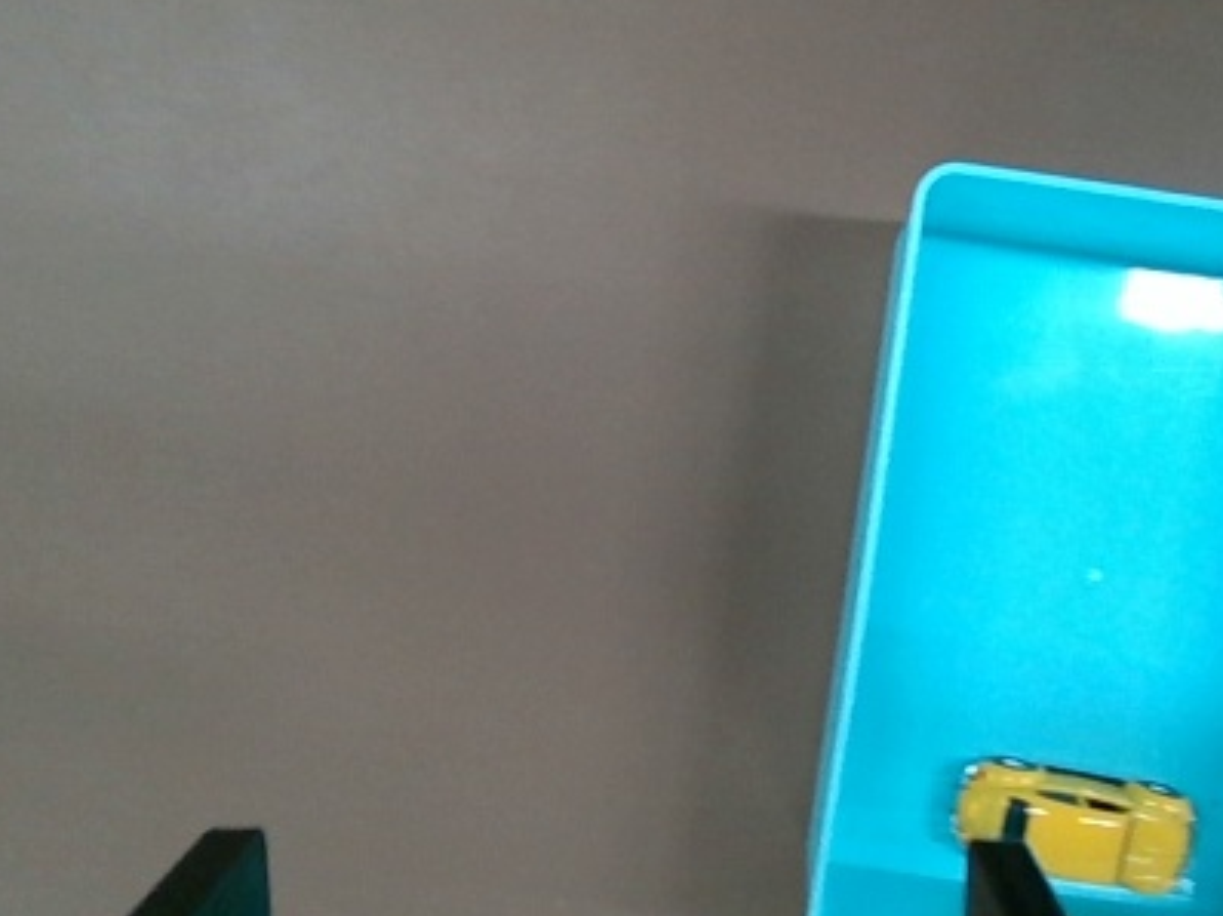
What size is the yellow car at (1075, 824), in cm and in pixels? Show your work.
Actual size ≈ 10.7 cm
Opposite edges: (955, 803), (1191, 845)
Size in pixels = √((1191 - 955)² + (845 - 803)²) = 240 px
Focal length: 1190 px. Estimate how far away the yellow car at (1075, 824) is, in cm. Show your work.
Depth = focal length × actual size / size in pixels = 1190 × 10.7 / 240 = 53.1 cm
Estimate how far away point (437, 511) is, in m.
0.546
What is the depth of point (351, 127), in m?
0.536
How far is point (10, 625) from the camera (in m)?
0.550
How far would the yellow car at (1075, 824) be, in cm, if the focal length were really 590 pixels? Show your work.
Depth = focal length × actual size / size in pixels = 590 × 10.7 / 240 = 26.3 cm
